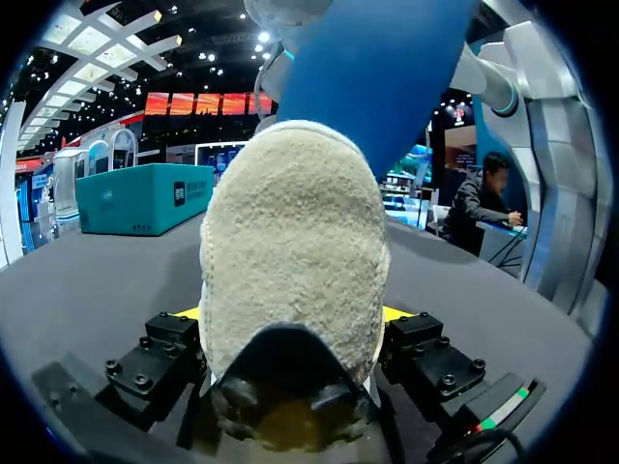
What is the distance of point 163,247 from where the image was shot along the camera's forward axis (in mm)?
275

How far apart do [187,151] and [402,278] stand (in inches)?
234.84

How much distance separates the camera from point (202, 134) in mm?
4624

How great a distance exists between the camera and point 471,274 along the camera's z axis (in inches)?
8.66

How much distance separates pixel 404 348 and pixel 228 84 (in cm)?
627.1

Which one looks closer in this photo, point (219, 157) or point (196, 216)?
point (196, 216)

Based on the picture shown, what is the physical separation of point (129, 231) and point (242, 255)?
425 millimetres

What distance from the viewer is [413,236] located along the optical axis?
1.353 feet

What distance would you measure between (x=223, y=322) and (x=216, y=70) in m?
6.49

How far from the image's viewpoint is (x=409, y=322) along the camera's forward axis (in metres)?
0.07

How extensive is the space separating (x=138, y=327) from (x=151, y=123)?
6411 millimetres

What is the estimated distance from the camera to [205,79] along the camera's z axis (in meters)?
4.03

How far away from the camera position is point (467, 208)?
0.95 metres

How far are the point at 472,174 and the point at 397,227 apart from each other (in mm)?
1173

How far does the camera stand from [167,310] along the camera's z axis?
14.0cm

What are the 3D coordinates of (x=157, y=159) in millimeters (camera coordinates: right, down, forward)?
(-4086, -2035, 4399)

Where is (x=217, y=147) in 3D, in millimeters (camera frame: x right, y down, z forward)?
(-2350, -2302, 4914)

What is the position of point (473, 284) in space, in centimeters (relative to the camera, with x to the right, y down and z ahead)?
(22.2, 6.9, 19.2)

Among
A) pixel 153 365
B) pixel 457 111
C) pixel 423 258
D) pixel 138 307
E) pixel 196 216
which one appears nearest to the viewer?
pixel 153 365

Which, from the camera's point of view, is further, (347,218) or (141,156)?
(141,156)

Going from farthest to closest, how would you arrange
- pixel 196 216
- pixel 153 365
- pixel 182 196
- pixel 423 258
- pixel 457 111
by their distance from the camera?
1. pixel 457 111
2. pixel 196 216
3. pixel 182 196
4. pixel 423 258
5. pixel 153 365

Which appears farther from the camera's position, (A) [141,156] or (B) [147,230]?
(A) [141,156]

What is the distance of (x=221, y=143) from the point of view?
487.7 cm
